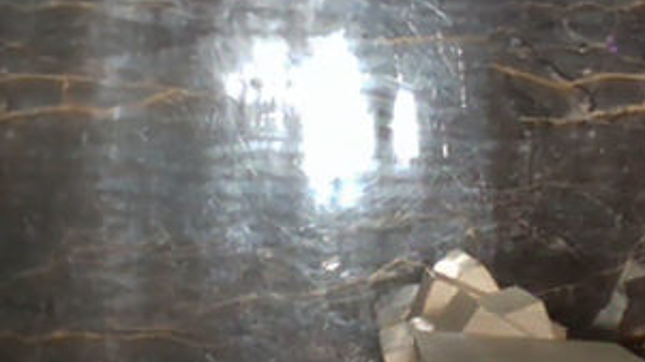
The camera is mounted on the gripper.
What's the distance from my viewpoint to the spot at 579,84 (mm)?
431 mm

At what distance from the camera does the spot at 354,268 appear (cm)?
43.5 cm

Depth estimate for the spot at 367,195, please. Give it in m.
0.435 m

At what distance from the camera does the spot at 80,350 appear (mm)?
440 mm

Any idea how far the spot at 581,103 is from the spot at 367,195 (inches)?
4.1 in

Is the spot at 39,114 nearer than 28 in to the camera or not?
yes

